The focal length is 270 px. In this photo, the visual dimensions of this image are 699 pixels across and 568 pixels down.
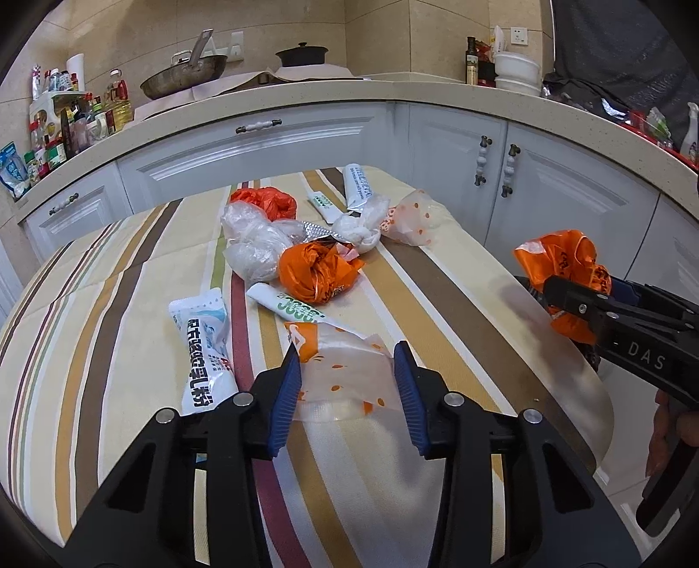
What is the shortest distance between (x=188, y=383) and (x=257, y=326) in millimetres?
73

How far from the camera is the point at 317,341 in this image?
0.406 ft

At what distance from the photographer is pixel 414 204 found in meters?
0.23

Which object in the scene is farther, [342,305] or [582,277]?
[342,305]

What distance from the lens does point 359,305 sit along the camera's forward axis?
0.619ft

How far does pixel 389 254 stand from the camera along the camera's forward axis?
0.23 meters

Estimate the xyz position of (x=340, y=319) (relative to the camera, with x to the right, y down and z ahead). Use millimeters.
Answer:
(-7, 24, 178)

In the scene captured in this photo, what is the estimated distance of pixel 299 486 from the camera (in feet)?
0.32

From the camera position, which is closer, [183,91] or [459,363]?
[459,363]

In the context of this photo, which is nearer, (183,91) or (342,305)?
(342,305)

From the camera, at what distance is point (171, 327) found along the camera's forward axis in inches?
6.79

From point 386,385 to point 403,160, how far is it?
80.0cm

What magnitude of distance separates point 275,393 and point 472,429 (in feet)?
0.21

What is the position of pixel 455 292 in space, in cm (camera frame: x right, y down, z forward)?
(8.0, 0.7, 19.5)

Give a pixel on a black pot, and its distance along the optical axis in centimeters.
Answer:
[302,53], 66.8 centimeters

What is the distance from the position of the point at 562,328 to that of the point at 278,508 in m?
0.19

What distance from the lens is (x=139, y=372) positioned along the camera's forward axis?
0.456ft

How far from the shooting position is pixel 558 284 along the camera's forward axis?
12.9cm

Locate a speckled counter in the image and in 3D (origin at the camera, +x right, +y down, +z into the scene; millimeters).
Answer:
[305, 94], at (-114, -476, 555)

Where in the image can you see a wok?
(183,76)
